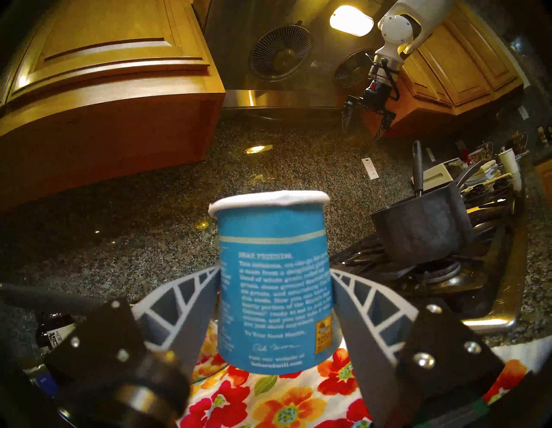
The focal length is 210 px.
Planning a pinch grasp: is the cup seen at (274,283) narrower than the 20 mm finger gap? (yes/no) No.
What is the maximum extent of the cup seen at (274,283), in millimeters? Approximately 78 mm.
what is distance of the cup seen at (274,283) to the camera
(Unit: millimeters) Approximately 87 mm.
